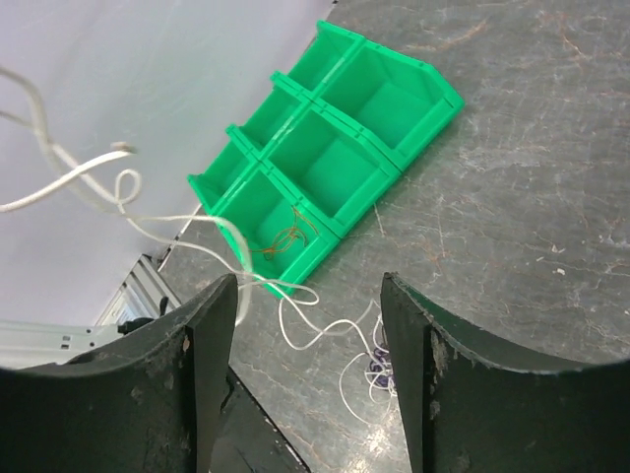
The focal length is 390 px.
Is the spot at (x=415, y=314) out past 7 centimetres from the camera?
Yes
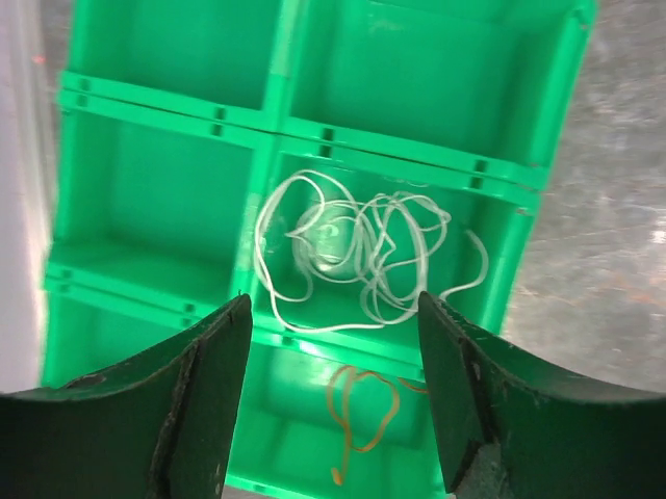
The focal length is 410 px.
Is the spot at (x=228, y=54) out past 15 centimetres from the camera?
Yes
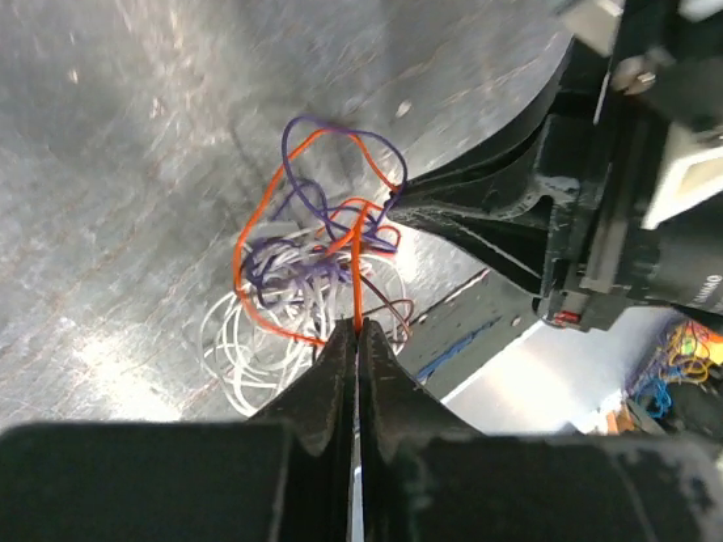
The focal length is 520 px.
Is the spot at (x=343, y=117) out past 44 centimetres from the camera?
No
